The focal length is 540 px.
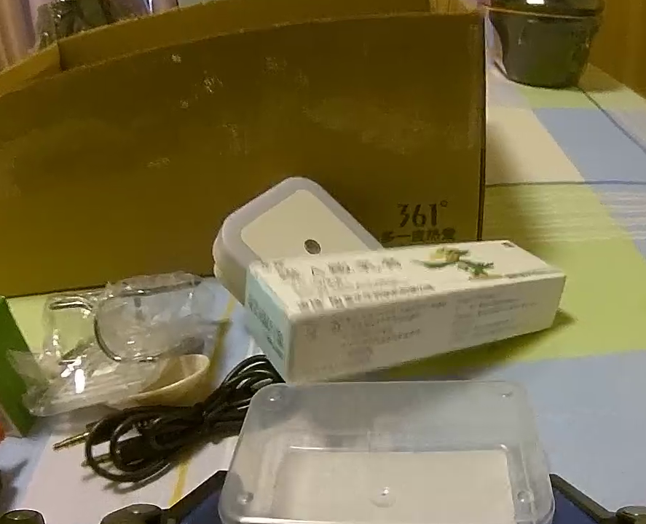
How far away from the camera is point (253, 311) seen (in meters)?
0.18

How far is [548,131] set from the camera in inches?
17.12

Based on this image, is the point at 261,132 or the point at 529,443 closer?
the point at 529,443

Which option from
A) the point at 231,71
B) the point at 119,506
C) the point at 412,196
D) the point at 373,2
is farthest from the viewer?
the point at 373,2

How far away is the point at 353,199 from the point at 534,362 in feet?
0.38

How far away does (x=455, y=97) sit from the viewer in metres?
0.23

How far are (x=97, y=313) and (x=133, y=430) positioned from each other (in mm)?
48

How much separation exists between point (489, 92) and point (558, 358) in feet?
1.34

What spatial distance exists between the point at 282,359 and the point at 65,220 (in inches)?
7.14

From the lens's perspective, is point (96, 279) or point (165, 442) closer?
point (165, 442)

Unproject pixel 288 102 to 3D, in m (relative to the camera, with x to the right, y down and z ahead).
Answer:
(-0.017, -0.072, 0.237)

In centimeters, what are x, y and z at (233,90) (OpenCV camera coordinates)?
(-4.1, -7.8, 23.5)

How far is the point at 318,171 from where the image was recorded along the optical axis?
0.26 metres

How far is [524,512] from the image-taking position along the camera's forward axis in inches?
3.95

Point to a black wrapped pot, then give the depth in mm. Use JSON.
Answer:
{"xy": [542, 22], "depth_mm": 493}

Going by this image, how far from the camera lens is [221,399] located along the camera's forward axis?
197mm

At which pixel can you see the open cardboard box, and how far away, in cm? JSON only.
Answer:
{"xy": [207, 138], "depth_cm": 24.9}

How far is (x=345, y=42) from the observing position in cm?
22.0

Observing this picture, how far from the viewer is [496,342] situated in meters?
0.22

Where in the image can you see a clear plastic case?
(389, 489)

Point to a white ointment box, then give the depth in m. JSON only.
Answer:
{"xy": [404, 306], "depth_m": 0.181}
